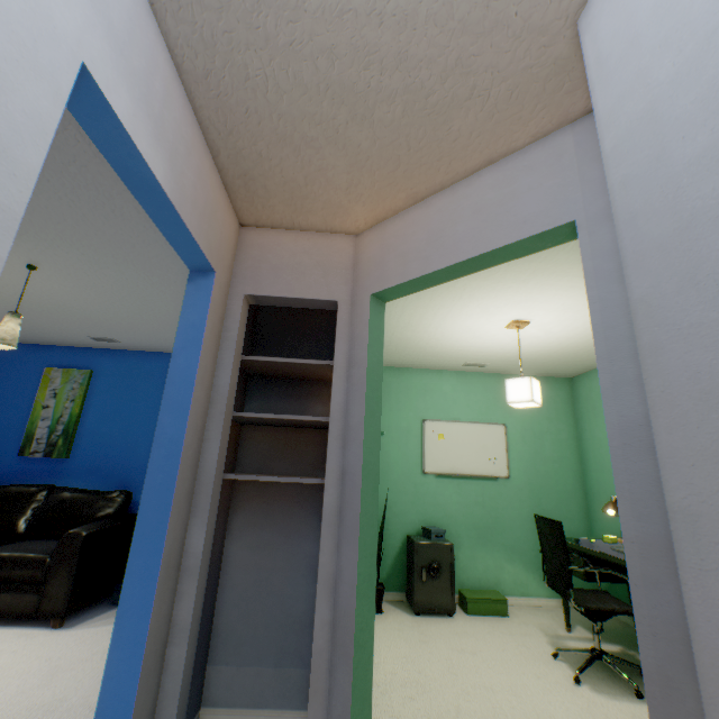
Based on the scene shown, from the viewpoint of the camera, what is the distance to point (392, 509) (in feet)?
13.0

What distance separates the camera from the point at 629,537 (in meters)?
0.91

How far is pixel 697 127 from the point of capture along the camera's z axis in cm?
63

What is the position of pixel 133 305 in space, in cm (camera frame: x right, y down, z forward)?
(-192, -46, 305)

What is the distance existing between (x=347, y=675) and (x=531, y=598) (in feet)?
11.0

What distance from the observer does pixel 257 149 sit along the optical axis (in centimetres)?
148

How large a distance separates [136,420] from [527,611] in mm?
4618

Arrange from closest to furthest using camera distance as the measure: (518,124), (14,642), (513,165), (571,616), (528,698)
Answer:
(518,124)
(513,165)
(528,698)
(14,642)
(571,616)

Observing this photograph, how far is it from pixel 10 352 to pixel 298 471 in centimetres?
435

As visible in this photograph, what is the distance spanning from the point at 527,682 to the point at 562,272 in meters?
2.65

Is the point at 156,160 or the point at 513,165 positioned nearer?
the point at 156,160

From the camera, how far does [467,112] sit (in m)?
1.28

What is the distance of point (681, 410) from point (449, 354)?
3.28 metres

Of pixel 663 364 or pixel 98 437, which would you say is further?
pixel 98 437

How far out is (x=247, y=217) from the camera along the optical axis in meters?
1.89

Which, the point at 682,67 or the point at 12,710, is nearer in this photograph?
the point at 682,67

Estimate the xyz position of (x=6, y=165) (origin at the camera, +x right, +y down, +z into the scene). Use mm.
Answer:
(-628, -345, 639)

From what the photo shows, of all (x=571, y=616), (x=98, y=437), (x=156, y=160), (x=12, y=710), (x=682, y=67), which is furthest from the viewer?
(x=98, y=437)

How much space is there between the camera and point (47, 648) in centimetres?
244

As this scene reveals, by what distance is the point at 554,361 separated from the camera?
391 centimetres

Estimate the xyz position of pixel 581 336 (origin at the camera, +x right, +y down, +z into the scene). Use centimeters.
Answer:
(198, -21, 321)

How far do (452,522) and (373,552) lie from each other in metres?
2.80

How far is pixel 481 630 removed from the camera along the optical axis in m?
3.09
